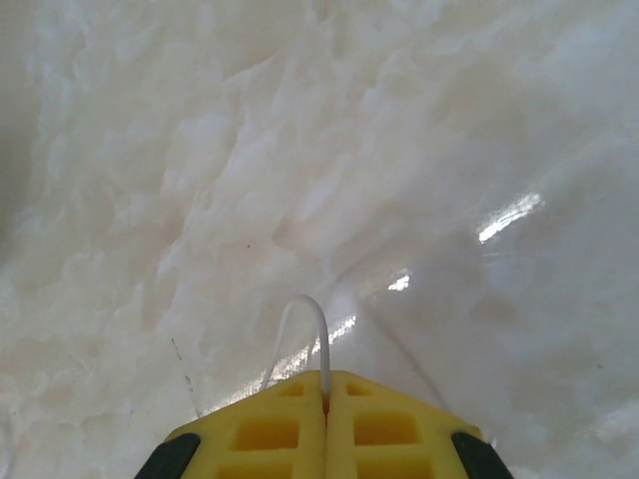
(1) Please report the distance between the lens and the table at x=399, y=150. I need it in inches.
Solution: 6 in
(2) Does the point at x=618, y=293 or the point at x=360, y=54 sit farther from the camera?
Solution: the point at x=360, y=54
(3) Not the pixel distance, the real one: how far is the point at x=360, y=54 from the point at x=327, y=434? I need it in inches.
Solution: 5 in
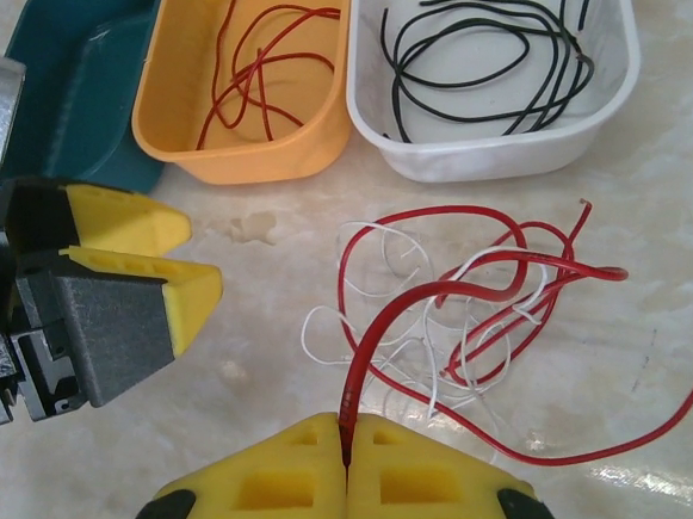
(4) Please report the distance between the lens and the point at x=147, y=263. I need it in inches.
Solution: 7 in
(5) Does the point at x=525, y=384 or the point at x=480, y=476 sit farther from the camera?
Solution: the point at x=525, y=384
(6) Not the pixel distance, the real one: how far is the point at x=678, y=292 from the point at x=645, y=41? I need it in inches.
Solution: 7 in
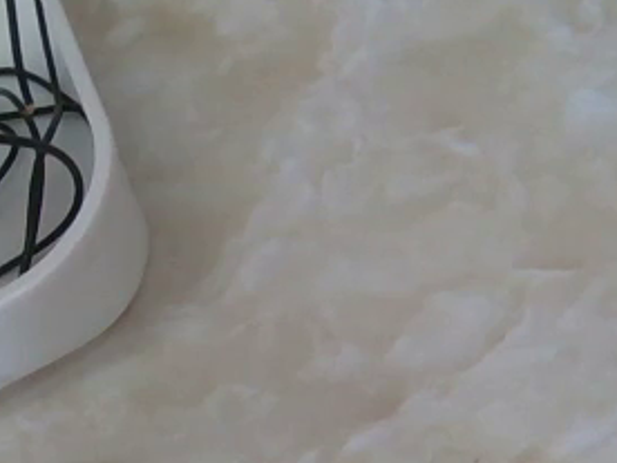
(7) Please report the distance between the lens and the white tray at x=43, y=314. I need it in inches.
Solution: 11 in
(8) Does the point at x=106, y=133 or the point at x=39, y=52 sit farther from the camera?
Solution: the point at x=39, y=52
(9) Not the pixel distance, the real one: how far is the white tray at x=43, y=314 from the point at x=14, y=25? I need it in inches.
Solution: 6 in
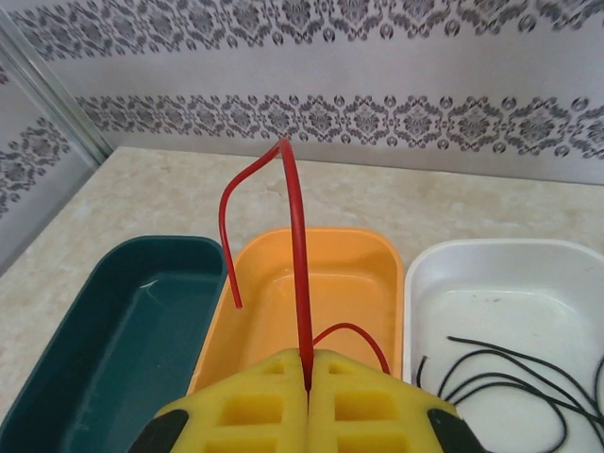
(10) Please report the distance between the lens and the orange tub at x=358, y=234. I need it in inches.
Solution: 14 in
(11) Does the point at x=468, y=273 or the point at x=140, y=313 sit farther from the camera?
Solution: the point at x=140, y=313
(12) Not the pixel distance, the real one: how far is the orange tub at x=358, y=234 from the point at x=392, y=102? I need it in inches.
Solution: 7 in
